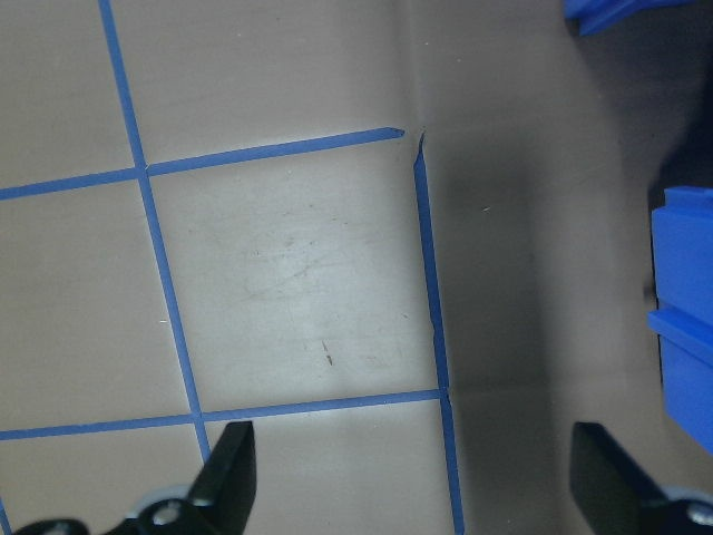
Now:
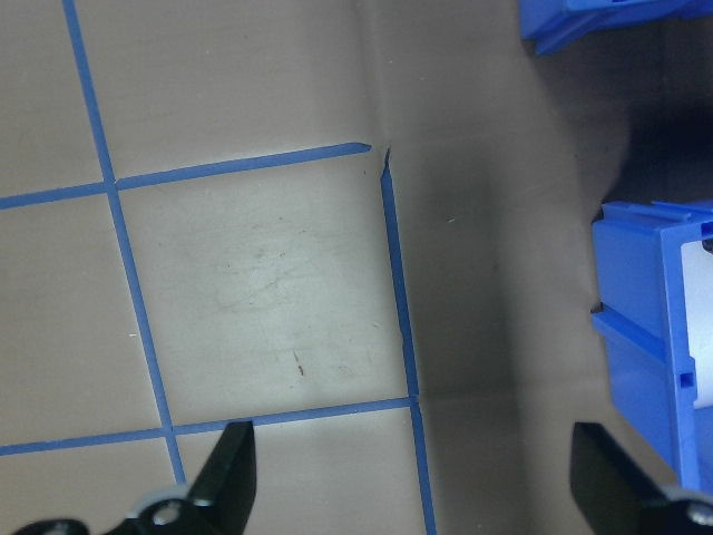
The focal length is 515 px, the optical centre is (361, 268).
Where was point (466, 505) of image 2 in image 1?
[496, 500]
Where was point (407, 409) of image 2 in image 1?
[436, 401]
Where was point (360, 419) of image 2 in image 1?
[389, 410]
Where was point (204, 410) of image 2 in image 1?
[232, 398]
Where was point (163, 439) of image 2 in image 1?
[192, 425]
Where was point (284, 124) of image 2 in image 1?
[316, 109]
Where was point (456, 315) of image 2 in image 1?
[489, 307]
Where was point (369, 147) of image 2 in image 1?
[402, 133]
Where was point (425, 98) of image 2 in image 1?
[461, 82]
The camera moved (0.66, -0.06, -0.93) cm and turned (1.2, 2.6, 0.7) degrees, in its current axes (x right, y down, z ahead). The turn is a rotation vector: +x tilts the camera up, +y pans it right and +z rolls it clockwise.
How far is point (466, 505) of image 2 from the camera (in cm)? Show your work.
Same point in image 1: (496, 500)
Lens distortion: small
With the camera's turn undone = (496, 500) rotated by (-1.2, -2.6, -0.7) degrees = (475, 509)
Parallax in x = 475 - 466 = 9 px, too small to triangulate
Estimated depth ≈ 50.7 cm
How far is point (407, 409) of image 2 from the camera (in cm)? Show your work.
Same point in image 1: (436, 401)
Lens distortion: small
With the camera's turn undone = (436, 401) rotated by (-1.2, -2.6, -0.7) degrees = (414, 411)
Parallax in x = 414 - 407 = 7 px, too small to triangulate
Estimated depth ≈ 48.9 cm
